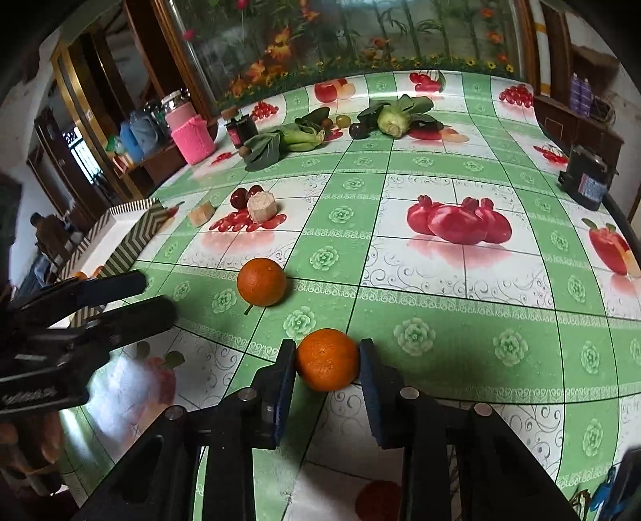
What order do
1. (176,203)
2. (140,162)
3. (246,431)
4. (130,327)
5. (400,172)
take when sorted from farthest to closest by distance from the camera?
(140,162) > (176,203) > (400,172) > (130,327) > (246,431)

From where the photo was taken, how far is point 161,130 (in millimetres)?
1137

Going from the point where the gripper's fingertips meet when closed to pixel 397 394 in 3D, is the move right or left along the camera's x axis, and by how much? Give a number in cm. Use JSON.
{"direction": "right", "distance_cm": 2.5}

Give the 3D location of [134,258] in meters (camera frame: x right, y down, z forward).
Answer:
(-0.258, -0.036, 0.265)

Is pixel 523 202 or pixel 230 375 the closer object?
pixel 230 375

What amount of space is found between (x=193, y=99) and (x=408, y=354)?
1.632 meters

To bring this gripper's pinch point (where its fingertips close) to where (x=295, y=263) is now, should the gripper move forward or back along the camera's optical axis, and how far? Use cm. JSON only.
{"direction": "forward", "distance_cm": 5.0}

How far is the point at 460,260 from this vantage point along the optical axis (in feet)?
0.478

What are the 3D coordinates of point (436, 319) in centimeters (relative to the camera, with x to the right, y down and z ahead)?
(6.4, 1.9, 12.7)

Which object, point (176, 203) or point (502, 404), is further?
point (176, 203)

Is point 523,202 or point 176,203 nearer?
point 523,202

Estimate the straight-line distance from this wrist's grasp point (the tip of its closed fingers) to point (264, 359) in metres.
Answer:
0.037

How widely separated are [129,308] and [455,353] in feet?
0.540

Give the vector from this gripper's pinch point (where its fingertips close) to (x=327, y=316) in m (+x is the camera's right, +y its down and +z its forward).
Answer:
(0.002, -0.018, 0.017)

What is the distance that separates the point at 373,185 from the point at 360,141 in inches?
5.05

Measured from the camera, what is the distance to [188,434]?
0.059m

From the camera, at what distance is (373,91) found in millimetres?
375

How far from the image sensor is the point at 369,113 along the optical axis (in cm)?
28.0

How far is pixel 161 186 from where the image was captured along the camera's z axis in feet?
1.456

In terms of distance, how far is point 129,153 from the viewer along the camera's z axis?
1.204 metres

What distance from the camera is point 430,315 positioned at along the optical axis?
130mm

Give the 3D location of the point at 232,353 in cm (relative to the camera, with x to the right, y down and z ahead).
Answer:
(-5.7, 4.3, 14.6)

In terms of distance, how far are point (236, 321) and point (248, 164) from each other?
27.0cm

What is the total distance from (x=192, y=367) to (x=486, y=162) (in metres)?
0.345

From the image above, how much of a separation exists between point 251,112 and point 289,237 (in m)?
0.515

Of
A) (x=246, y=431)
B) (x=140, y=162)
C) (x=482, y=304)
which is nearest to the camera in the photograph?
(x=246, y=431)

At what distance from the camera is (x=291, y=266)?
0.586ft
